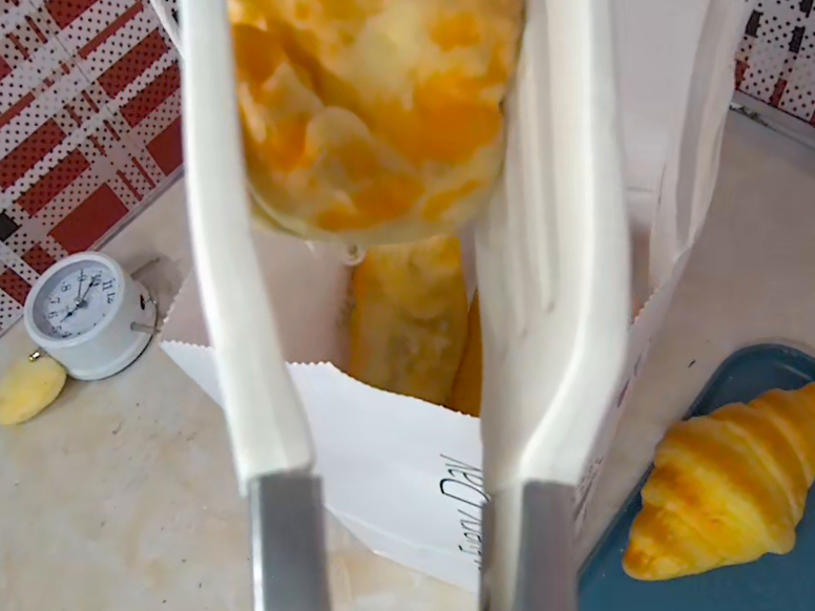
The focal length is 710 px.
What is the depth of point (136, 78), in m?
0.628
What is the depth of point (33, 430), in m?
0.547
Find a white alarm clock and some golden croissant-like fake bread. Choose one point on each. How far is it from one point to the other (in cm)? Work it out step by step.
White alarm clock: pixel (93, 312), depth ~ 53.7 cm
Golden croissant-like fake bread: pixel (737, 461), depth ~ 37.0 cm
Offset in the image plane ~ 42.0 cm
Depth offset = 53.7 - 37.0 = 16.7 cm
Total distance = sqrt(offset in the image plane**2 + depth offset**2) = sqrt(42.0**2 + 16.7**2) = 45.2 cm
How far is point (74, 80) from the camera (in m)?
0.589
